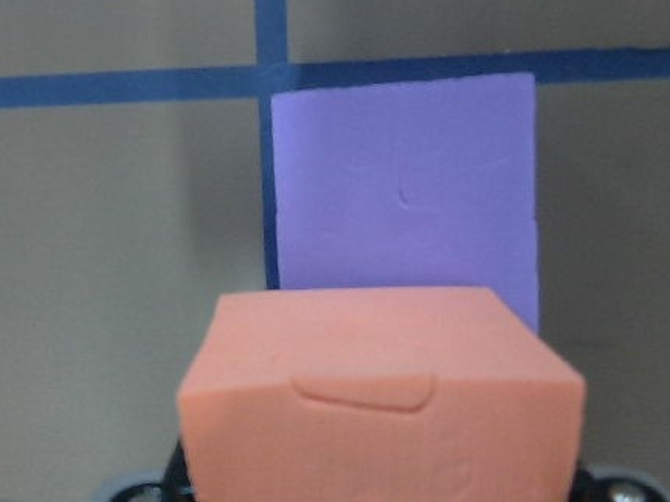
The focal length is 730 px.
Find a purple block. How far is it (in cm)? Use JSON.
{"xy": [405, 189], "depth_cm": 16.6}
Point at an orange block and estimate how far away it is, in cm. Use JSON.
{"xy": [379, 456], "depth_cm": 11.0}
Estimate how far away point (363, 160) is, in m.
0.17
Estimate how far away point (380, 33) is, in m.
0.22
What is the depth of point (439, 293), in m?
0.16
